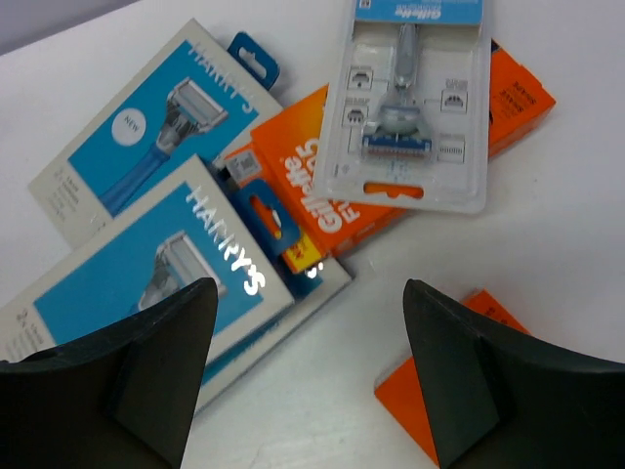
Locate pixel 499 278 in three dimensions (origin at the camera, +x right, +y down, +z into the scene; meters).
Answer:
(0.131, 0.032, 0.264)

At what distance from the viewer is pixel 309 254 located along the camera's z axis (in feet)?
0.79

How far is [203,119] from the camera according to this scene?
0.928 ft

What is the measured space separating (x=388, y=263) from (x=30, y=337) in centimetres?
24.6

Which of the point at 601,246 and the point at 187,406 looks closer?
the point at 187,406

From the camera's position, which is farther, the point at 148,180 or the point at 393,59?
the point at 148,180

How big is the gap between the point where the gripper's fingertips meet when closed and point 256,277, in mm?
83

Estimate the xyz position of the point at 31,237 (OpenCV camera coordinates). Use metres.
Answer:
(-0.247, 0.004, 0.337)

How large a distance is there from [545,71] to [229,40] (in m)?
0.25

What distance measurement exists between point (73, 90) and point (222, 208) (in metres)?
0.23

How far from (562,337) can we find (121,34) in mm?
429

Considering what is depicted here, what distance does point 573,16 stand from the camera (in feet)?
0.90

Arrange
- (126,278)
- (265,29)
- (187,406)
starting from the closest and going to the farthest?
(187,406) < (126,278) < (265,29)

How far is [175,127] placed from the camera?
28.6cm

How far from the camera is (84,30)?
35.2 centimetres

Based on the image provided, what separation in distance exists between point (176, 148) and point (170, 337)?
0.700ft

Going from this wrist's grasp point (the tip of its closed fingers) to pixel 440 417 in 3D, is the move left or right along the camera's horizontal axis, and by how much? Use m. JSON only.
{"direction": "right", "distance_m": 0.038}

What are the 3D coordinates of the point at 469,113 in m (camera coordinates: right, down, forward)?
(0.100, -0.075, 0.240)

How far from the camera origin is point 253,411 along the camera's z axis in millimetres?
286

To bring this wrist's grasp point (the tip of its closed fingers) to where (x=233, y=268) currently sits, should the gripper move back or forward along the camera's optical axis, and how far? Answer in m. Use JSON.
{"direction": "forward", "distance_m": 0.080}

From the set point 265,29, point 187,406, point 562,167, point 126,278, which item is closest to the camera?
point 187,406

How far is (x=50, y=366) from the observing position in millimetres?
61

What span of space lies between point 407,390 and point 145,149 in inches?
9.97

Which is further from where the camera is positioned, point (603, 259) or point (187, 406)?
point (603, 259)

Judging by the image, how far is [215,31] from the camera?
32.6cm

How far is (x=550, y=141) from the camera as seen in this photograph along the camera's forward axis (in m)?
0.27

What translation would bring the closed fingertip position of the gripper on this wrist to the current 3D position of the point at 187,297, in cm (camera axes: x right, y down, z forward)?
(-3.5, 0.1, -3.1)
